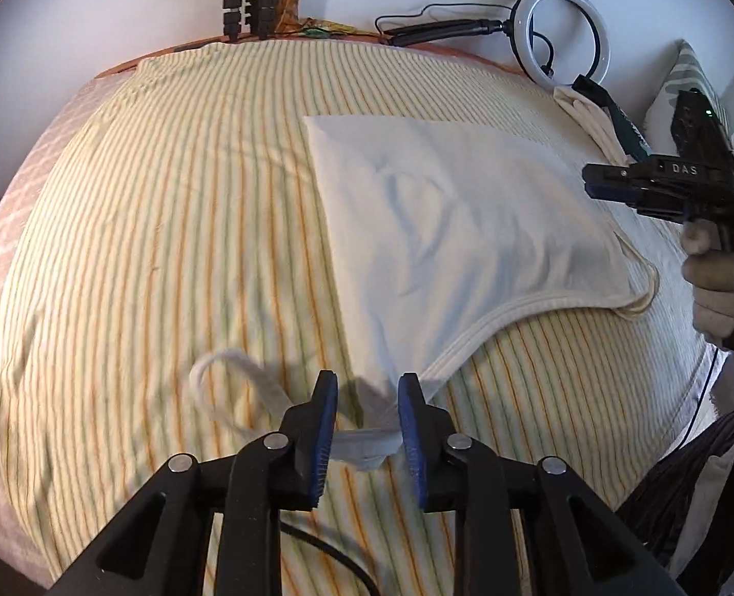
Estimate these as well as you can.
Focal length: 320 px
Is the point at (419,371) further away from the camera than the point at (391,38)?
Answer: nope
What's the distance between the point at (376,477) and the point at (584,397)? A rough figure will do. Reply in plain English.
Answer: Around 5 inches.
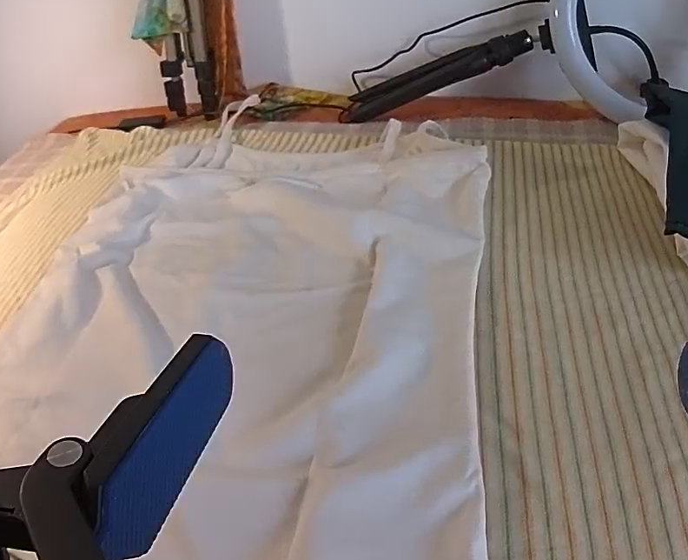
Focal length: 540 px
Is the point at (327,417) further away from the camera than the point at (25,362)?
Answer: nope
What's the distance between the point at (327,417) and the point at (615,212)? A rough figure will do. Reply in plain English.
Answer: Around 11 inches.
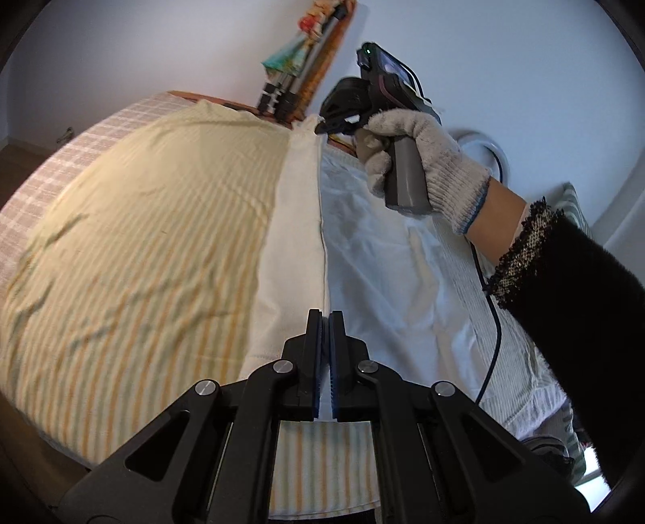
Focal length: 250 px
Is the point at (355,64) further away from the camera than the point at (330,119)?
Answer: yep
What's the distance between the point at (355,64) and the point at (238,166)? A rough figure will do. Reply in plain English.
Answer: Around 15 inches.
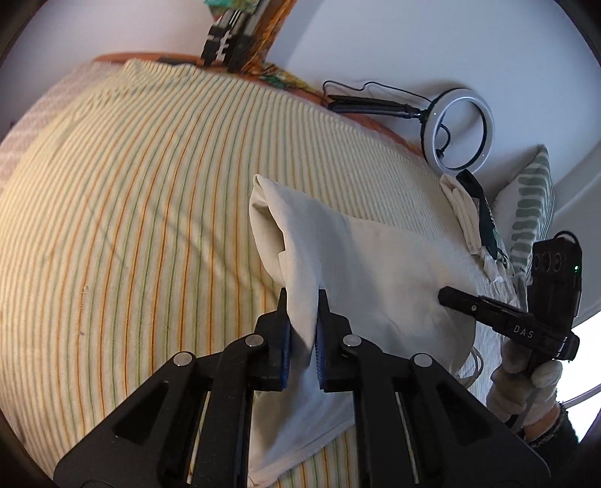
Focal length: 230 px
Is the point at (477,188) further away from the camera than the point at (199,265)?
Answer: yep
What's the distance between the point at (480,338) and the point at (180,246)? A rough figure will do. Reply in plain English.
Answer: Around 16 inches.
